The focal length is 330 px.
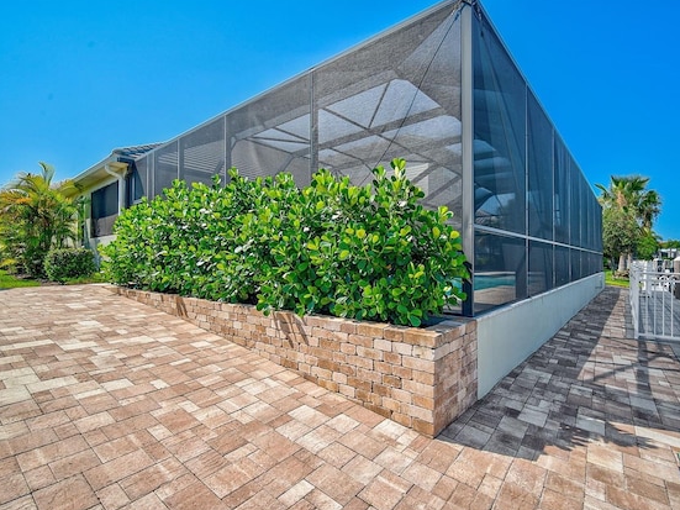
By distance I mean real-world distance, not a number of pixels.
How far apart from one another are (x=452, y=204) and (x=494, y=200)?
2.43ft

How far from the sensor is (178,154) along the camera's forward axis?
7.63 metres

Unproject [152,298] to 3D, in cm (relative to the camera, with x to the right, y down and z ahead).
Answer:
(-324, 75, 597)

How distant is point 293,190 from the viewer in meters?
3.96

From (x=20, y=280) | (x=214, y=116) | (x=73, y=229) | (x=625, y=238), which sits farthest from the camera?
(x=625, y=238)

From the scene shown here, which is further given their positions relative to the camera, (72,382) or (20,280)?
(20,280)

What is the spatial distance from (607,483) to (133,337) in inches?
194

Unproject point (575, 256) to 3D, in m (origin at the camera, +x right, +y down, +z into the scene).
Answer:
(6.36, 0.03, 8.71)

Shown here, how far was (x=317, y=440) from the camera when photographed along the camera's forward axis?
2.46m

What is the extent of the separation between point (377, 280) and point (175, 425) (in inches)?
76.7

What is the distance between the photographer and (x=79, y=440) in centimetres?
234

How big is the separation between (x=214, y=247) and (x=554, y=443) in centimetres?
443

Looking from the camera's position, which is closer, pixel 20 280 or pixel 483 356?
pixel 483 356

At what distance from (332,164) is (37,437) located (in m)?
3.68

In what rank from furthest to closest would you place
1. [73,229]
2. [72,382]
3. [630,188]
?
[630,188], [73,229], [72,382]

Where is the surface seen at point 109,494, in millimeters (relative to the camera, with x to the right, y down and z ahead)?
(-1246, 1300, 1879)

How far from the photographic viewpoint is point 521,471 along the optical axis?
7.00 feet

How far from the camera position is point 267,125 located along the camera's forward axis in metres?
5.38

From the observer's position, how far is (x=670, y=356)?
471cm

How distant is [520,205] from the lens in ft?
15.0

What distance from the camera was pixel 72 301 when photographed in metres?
6.34

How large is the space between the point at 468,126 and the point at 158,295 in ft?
17.8

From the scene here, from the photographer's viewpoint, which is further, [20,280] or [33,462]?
[20,280]
